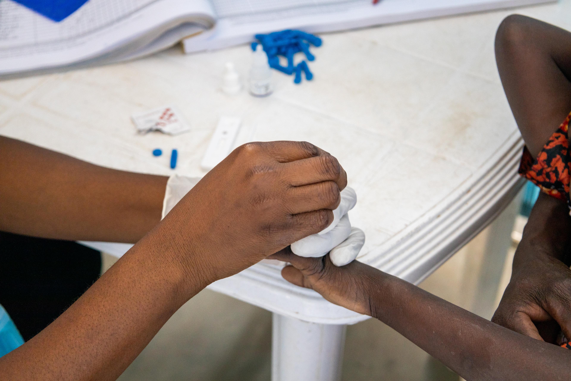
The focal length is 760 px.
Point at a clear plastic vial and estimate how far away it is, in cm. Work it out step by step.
Position in the image: (260, 74)
Edges: (259, 44), (261, 96)
Apparent span = √((261 - 259)² + (96 - 44)²) = 52 px
True span ≈ 5.7 cm
Distance from the camera = focal length × true span / apparent span = 760 × 5.7 / 52 = 83.3 cm
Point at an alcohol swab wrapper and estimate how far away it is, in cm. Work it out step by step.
Position in the image: (160, 121)
Edges: (131, 119), (188, 124)
Apparent span = √((188 - 131)² + (124 - 119)²) = 57 px
True span ≈ 6.1 cm
Distance from the camera = focal length × true span / apparent span = 760 × 6.1 / 57 = 81.3 cm
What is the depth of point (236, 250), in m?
0.588
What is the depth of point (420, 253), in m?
0.697
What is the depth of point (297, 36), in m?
0.918
